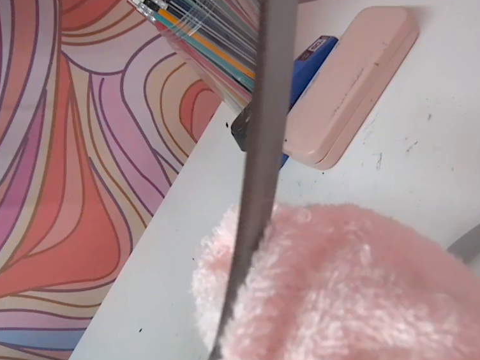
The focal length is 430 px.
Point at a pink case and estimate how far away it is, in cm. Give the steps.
Location: (328, 114)
Opposite edges: (298, 160), (399, 7)
Size in the image = √((399 - 298)² + (160 - 7)²) = 183 px
True size ≈ 16.8 cm
Distance from the camera = focal length × true size / size in the image = 430 × 16.8 / 183 = 39.5 cm
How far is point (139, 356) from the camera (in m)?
0.457
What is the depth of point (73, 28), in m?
0.532
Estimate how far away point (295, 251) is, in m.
0.077
